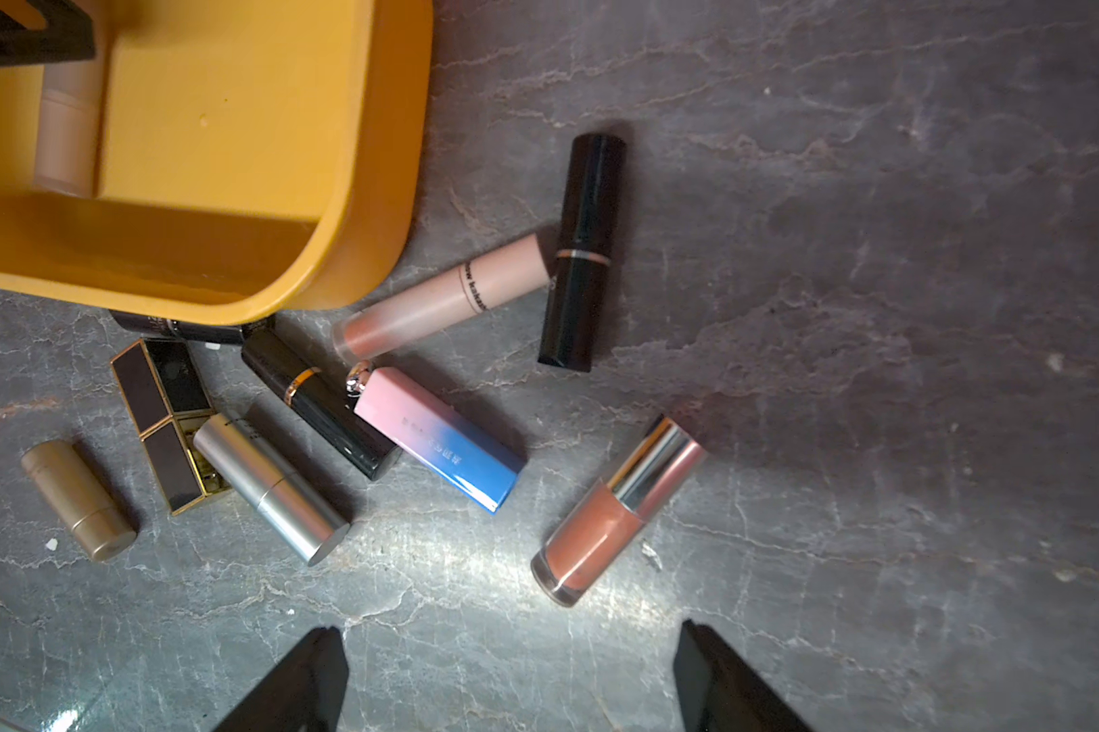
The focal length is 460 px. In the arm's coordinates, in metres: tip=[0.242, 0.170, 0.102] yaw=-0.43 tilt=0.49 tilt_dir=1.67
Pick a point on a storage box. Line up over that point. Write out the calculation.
Storage box: pixel (383, 210)
Where the gripper would land: (560, 535)
Error right in the picture ≈ -0.061 m
Error up in the picture ≈ 0.109 m
Picture right, in the arm's axes = (cos(yaw), sin(yaw)) = (cos(-0.43), sin(-0.43)) = (0.909, -0.417)
Picture up, in the arm's axes = (-sin(yaw), cos(yaw)) = (0.417, 0.909)
Move = error right * picture right + error up * picture up = -0.061 * (0.909, -0.417) + 0.109 * (0.417, 0.909) = (-0.010, 0.125) m
New position = tip + move = (0.242, 0.170) + (-0.010, 0.125) = (0.232, 0.295) m
Length of the move = sqrt((-0.010)^2 + 0.125^2) = 0.125 m
Lined up before moving (within 0.02 m)? 0.125 >= 0.02, so no
